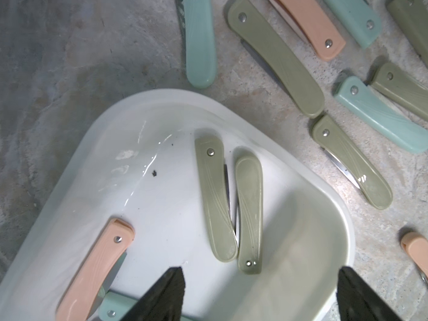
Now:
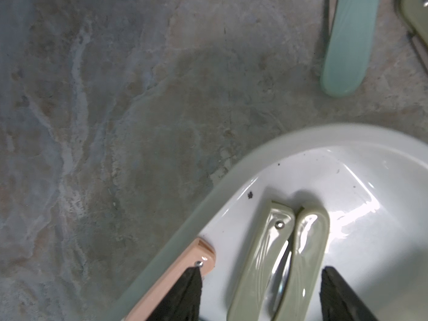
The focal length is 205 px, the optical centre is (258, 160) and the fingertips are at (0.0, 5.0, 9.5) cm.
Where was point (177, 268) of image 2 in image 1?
[99, 247]
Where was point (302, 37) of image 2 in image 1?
[170, 50]
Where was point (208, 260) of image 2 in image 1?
[126, 234]
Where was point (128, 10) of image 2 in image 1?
[28, 42]
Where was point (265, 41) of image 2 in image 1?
[143, 55]
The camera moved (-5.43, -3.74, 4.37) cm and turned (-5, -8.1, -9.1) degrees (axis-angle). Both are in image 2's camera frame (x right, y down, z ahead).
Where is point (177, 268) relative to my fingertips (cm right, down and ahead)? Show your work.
Match in image 1: (99, 247)
Lens distortion: small
Without the rotation = (99, 247) rotated by (5, 8.1, 9.1) degrees = (136, 199)
Disparity in y = 199 - 268 = -69 px
Pixels from centre = 199 - 160 = 39 px
Depth = (focal length * move down - pixels from centre * move ahead) / disparity = (205 * (-3.74) - 39 * 4.37) / (-69) = (-766.7 - 170.43) / (-69) = -937.13 / (-69) = 13.6 cm
Right of the camera: about -5.3 cm
Down from the camera: about 6.7 cm
From the fingertips = (right, down, depth) - fingertips = (-5.3, 6.7, 13.6) - (0.0, 5.0, 9.5) = (-5.3, 1.7, 4.1) cm
Between the fingers? no
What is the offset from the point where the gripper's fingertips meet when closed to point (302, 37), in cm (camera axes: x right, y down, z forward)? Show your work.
Match in image 1: (170, 50)
Lens distortion: small
Without the rotation = (170, 50) rotated by (5, 8.1, 9.1) degrees = (218, 21)
Disparity in x = 218 - 302 = -84 px
Pixels from centre = 218 - 258 = -40 px
Depth = (focal length * move right - pixels from centre * move ahead) / disparity = (205 * (-5.43) - (-40) * 4.37) / (-84) = (-1113.15 - (-174.8)) / (-84) = -938.35 / (-84) = 11.2 cm
Right of the camera: about 2.4 cm
Down from the camera: about -6.3 cm
From the fingertips = (right, down, depth) - fingertips = (2.4, -6.3, 11.2) - (0.0, 5.0, 9.5) = (2.4, -11.3, 1.7) cm
Between the fingers? no
